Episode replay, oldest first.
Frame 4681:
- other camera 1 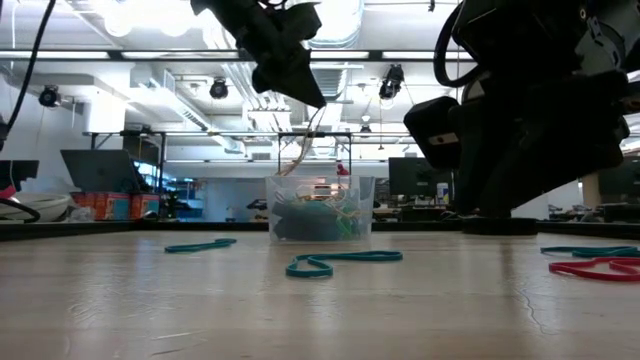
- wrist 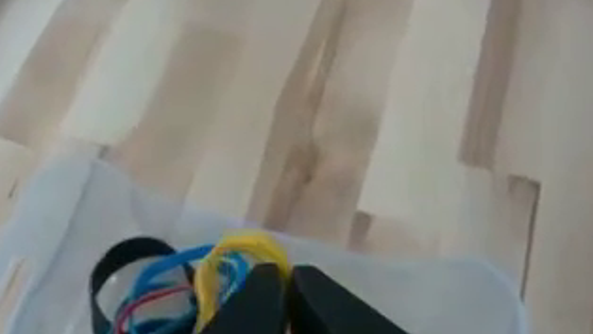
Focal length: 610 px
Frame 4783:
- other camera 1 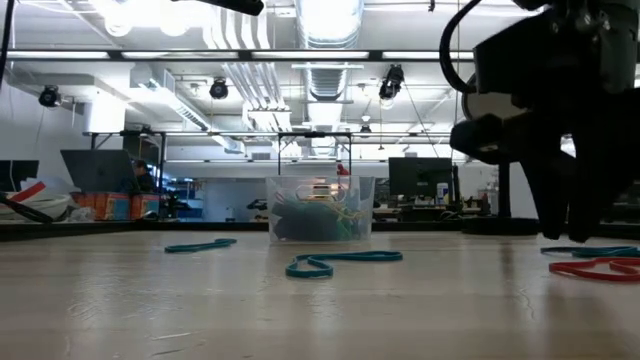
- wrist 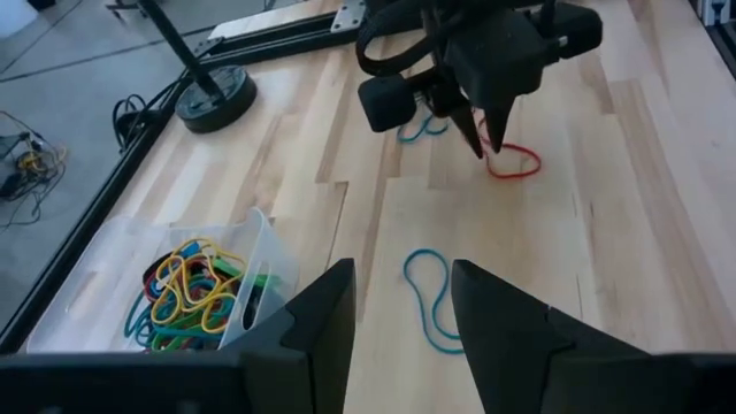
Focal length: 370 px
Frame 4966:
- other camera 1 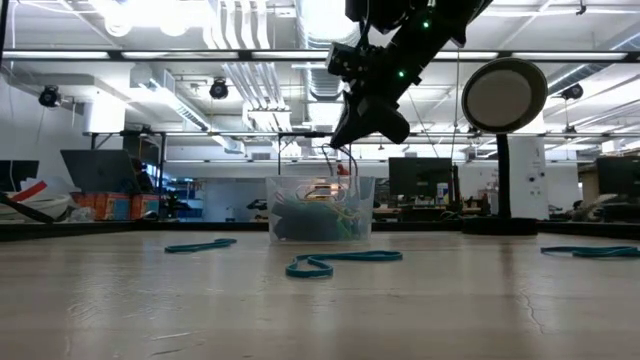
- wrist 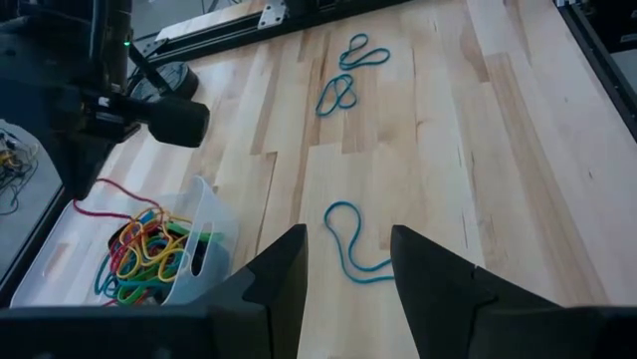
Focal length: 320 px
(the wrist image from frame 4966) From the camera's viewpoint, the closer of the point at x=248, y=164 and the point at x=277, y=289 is the point at x=277, y=289.
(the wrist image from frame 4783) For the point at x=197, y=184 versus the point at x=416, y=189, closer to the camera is the point at x=416, y=189.
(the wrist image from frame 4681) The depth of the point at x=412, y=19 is 39 centimeters.
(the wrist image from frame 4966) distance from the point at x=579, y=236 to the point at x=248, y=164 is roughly 36 centimeters
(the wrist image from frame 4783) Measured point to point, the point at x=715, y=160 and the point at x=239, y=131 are 53 centimeters apart.
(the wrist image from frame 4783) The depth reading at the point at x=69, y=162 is 251 centimeters.
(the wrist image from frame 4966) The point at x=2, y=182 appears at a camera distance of 244 centimeters.
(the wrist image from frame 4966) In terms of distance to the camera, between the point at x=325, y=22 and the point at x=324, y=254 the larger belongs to the point at x=325, y=22.
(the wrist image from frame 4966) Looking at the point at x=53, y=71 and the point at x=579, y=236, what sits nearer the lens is the point at x=53, y=71.
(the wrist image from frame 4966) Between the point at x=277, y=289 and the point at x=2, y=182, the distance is 339 centimeters.
